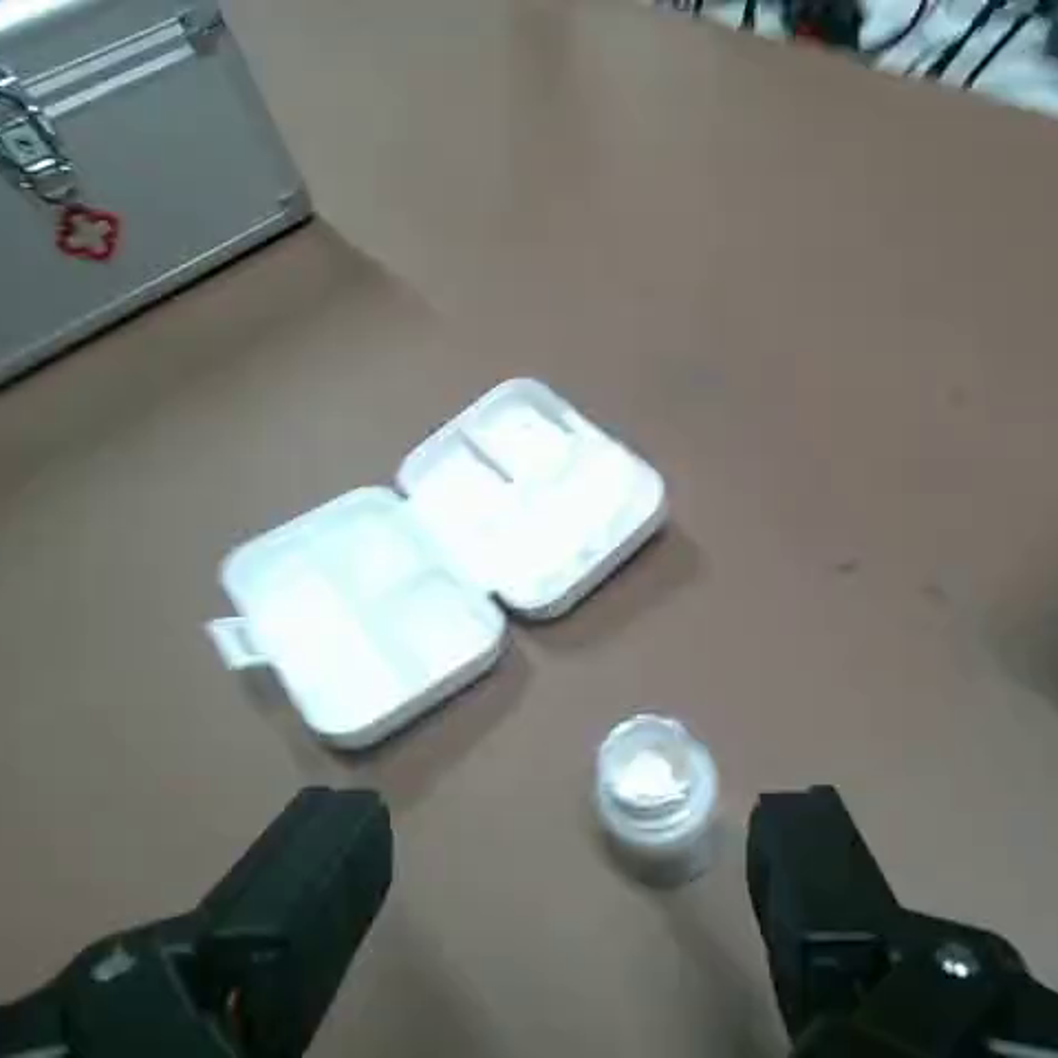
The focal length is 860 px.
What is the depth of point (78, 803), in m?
0.31
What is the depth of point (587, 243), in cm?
48.3
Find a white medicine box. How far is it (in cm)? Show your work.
Pixel: (371, 600)
Opposite edges: (272, 666), (623, 447)
Apparent size = sqrt((623 - 272)**2 + (666 - 447)**2) = 414 px
Real size ~ 15.4 cm
Depth = focal length * real size / apparent size = 860 * 15.4 / 414 = 32.0 cm
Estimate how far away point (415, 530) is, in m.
0.35
